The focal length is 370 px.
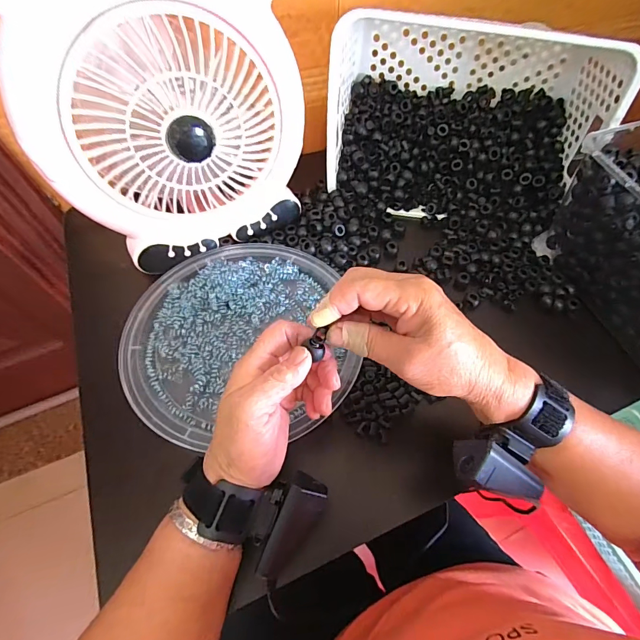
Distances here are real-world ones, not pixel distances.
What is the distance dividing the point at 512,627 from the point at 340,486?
16.0cm

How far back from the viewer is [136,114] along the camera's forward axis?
0.329 m

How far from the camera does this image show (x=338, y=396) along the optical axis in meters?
0.354

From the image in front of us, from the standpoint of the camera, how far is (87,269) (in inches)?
17.42

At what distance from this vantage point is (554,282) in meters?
0.426

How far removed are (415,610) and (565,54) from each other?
0.622m

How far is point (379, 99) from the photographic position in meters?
0.483

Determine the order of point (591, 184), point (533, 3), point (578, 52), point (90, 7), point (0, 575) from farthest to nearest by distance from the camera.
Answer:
1. point (0, 575)
2. point (533, 3)
3. point (578, 52)
4. point (591, 184)
5. point (90, 7)

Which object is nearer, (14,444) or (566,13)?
(566,13)

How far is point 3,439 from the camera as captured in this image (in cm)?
107.6

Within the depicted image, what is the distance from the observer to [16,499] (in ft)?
3.549

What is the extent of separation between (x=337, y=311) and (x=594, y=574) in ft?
2.045

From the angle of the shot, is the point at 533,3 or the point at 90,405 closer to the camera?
the point at 90,405

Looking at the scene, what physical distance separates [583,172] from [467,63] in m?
0.208

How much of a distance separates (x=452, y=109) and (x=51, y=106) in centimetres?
42.7

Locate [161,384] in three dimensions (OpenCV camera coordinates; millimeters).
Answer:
(-151, 63, 371)

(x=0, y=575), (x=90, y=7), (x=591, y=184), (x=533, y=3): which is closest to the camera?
(x=90, y=7)

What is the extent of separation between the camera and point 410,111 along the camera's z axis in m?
0.477

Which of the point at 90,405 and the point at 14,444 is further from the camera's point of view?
the point at 14,444

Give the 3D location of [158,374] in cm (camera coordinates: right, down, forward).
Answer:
(-15.6, 5.5, 37.4)

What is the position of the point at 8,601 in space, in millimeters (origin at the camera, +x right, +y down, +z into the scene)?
(-813, 744, 1024)

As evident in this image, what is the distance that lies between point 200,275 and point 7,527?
44.29 inches

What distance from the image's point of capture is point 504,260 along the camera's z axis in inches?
17.32
